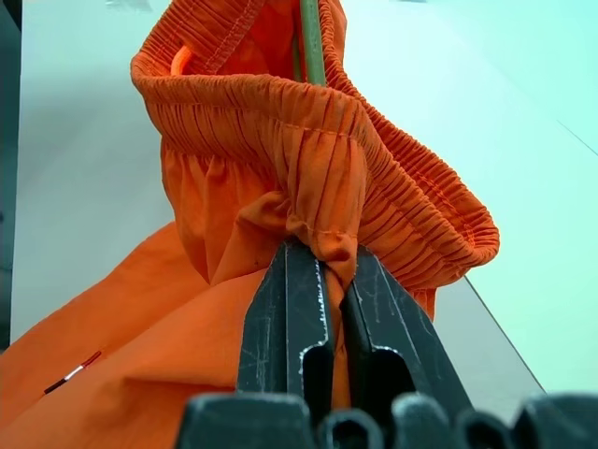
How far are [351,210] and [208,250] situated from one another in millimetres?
74

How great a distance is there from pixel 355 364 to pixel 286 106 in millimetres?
51

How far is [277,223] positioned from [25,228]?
0.29 meters

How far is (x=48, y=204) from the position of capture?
1.015 feet

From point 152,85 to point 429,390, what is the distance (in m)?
0.11

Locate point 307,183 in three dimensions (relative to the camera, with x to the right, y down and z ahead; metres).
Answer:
(0.003, -0.008, 0.074)

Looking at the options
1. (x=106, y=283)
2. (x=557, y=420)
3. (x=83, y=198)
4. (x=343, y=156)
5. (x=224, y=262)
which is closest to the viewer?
(x=557, y=420)

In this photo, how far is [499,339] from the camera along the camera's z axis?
0.27 metres

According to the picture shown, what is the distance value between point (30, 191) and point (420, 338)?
0.36 m

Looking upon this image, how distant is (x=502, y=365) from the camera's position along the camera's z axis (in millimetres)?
254

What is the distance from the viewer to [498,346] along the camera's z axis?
263 millimetres

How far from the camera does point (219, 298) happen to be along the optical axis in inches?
4.21

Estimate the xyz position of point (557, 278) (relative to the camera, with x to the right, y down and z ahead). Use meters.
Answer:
(0.217, 0.045, 0.300)

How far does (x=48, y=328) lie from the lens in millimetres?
206

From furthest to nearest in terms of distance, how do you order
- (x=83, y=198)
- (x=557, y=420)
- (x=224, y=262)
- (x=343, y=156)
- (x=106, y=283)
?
(x=83, y=198)
(x=106, y=283)
(x=224, y=262)
(x=343, y=156)
(x=557, y=420)

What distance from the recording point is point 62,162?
33.4 centimetres

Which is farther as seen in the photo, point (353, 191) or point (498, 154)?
point (498, 154)

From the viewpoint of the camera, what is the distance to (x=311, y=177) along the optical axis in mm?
74

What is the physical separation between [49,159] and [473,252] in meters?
0.37

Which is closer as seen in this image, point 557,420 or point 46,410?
point 557,420

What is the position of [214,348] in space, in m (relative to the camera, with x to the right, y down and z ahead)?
(-0.021, 0.032, 0.095)

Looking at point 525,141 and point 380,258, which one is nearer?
point 380,258

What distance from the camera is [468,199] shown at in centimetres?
11.2
